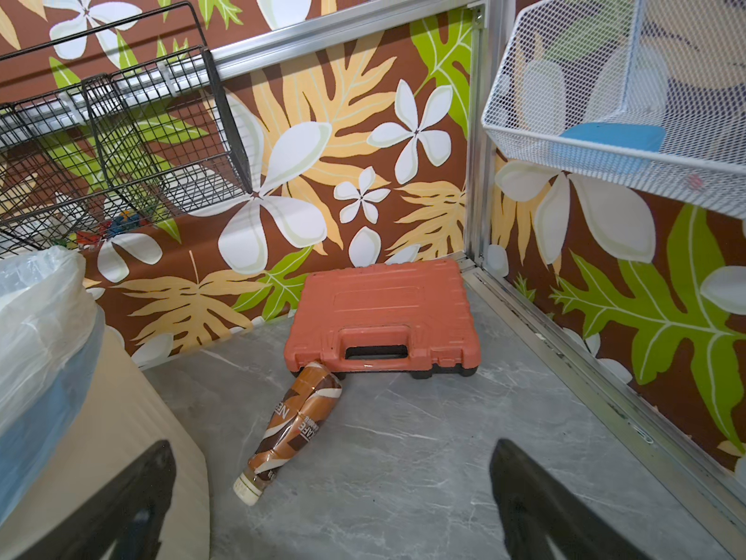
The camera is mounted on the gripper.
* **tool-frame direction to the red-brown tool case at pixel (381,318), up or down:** down
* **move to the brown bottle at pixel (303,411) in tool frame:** left 1.1 inches; down 8.6 inches; forward 8.3 inches
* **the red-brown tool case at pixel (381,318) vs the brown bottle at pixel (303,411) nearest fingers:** the brown bottle
